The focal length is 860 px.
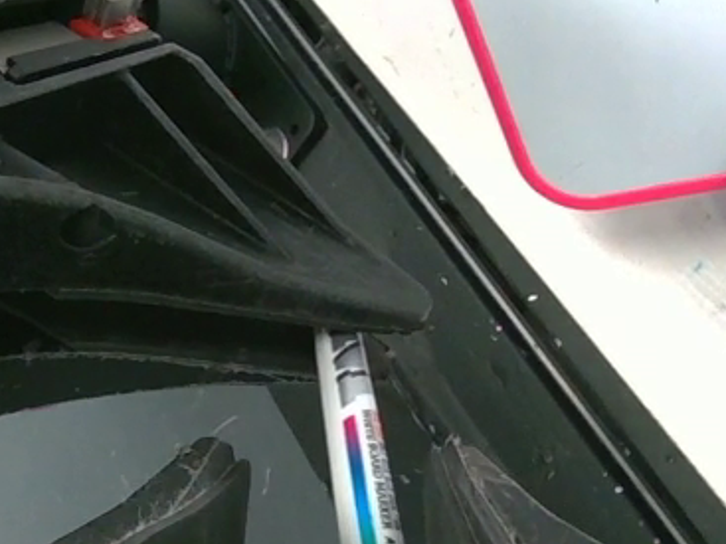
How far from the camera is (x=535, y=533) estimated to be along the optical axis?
0.095 meters

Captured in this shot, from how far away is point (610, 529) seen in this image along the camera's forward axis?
0.344 metres

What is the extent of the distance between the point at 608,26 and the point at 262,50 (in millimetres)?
260

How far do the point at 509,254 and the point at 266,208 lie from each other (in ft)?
0.720

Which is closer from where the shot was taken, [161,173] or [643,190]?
[161,173]

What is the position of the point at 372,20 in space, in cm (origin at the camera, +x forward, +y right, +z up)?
(45.3, 0.5, 12.8)

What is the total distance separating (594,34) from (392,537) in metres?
0.197

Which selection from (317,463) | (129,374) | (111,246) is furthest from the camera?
(317,463)

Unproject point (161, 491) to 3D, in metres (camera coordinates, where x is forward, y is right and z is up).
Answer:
(0.108, -0.026, -0.028)

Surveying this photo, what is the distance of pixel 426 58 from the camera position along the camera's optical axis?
42.8 cm

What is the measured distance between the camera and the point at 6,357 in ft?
0.481

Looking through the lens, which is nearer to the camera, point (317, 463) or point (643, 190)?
point (643, 190)

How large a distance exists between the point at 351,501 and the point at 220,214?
0.214 ft

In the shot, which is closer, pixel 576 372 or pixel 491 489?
pixel 491 489

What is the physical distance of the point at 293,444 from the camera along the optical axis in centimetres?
46.0

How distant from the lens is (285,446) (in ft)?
1.520

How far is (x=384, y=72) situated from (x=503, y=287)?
0.433ft

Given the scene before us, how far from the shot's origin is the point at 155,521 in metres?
0.096

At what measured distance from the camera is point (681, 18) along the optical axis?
263mm

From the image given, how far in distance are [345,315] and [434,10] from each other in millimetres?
290

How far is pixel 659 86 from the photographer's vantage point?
0.278 metres

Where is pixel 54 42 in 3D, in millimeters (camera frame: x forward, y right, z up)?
(161, -57, 42)

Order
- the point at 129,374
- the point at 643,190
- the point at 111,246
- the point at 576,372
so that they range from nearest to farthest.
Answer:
the point at 111,246
the point at 129,374
the point at 643,190
the point at 576,372
